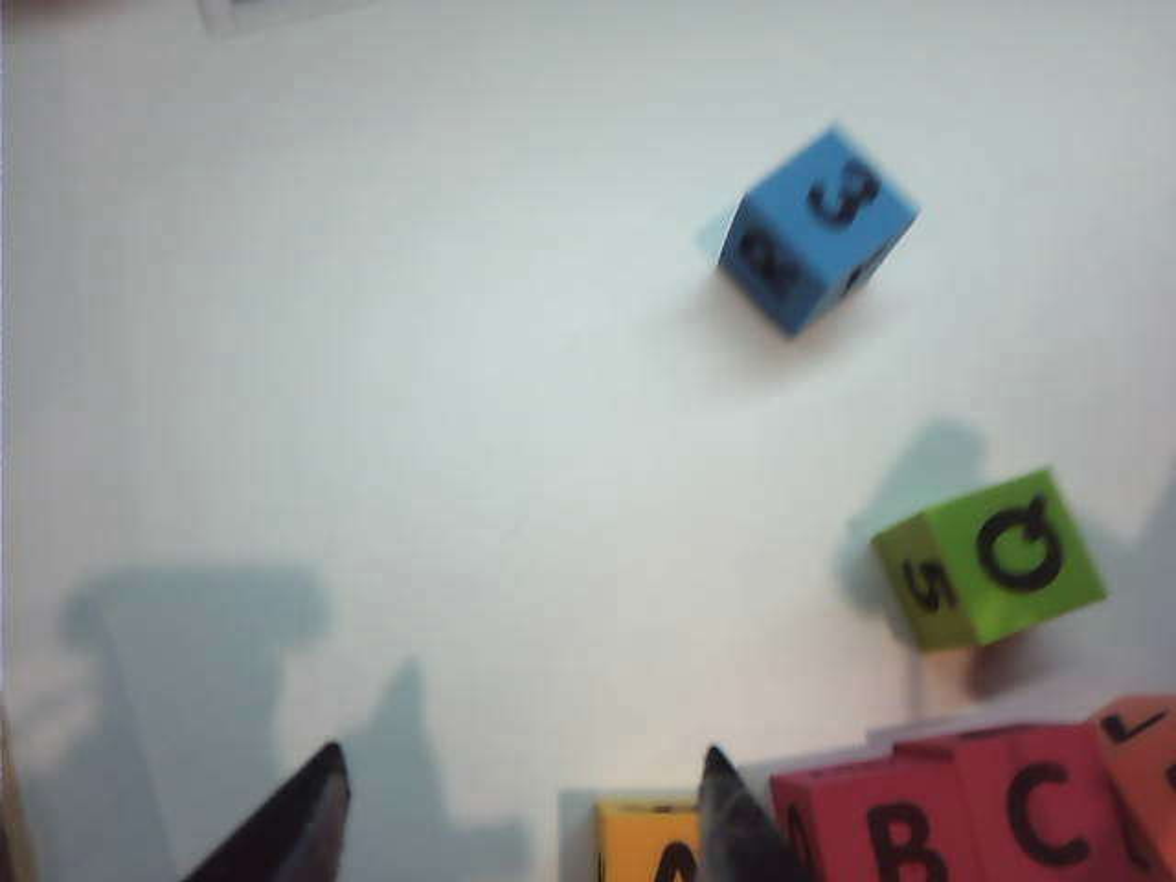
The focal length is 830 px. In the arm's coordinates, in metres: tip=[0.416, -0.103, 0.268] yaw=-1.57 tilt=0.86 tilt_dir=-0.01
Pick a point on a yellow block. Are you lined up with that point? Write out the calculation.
Yellow block: pixel (647, 836)
Where the gripper would land if lowered straight down: (559, 759)
Error right in the picture: about 0.030 m
Error up in the picture: about -0.022 m
Picture right, in the arm's axes = (cos(yaw), sin(yaw)) = (cos(-1.57), sin(-1.57)) = (0.001, -1.000)
Picture up, in the arm's axes = (-sin(yaw), cos(yaw)) = (1.000, 0.001)
Move = error right * picture right + error up * picture up = 0.030 * (0.001, -1.000) + (-0.022) * (1.000, 0.001) = (-0.022, -0.030) m
Goal = tip + move = (0.416, -0.103) + (-0.022, -0.030) = (0.394, -0.133) m
Distance to move = sqrt((-0.022)^2 + (-0.030)^2) = 0.037 m
Lined up (within 0.02 m)? 0.037 >= 0.02, so no
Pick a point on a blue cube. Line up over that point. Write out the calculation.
Blue cube: pixel (811, 234)
Where the gripper would land if lowered straight down: (559, 759)
Error right in the picture: about 0.090 m
Error up in the picture: about 0.193 m
Picture right, in the arm's axes = (cos(yaw), sin(yaw)) = (cos(-1.57), sin(-1.57)) = (0.001, -1.000)
Picture up, in the arm's axes = (-sin(yaw), cos(yaw)) = (1.000, 0.001)
Move = error right * picture right + error up * picture up = 0.090 * (0.001, -1.000) + 0.193 * (1.000, 0.001) = (0.193, -0.090) m
Goal = tip + move = (0.416, -0.103) + (0.193, -0.090) = (0.609, -0.193) m
Distance to move = sqrt(0.193^2 + (-0.090)^2) = 0.213 m
Lined up before the move (within 0.02 m)? 0.213 >= 0.02, so no
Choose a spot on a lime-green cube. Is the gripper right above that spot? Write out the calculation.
Lime-green cube: pixel (989, 561)
Where the gripper would land if lowered straight down: (559, 759)
Error right in the picture: about 0.149 m
Error up in the picture: about 0.070 m
Picture right, in the arm's axes = (cos(yaw), sin(yaw)) = (cos(-1.57), sin(-1.57)) = (0.001, -1.000)
Picture up, in the arm's axes = (-sin(yaw), cos(yaw)) = (1.000, 0.001)
Move = error right * picture right + error up * picture up = 0.149 * (0.001, -1.000) + 0.070 * (1.000, 0.001) = (0.070, -0.149) m
Goal = tip + move = (0.416, -0.103) + (0.070, -0.149) = (0.486, -0.252) m
Distance to move = sqrt(0.070^2 + (-0.149)^2) = 0.165 m
Lined up (within 0.02 m)? 0.165 >= 0.02, so no
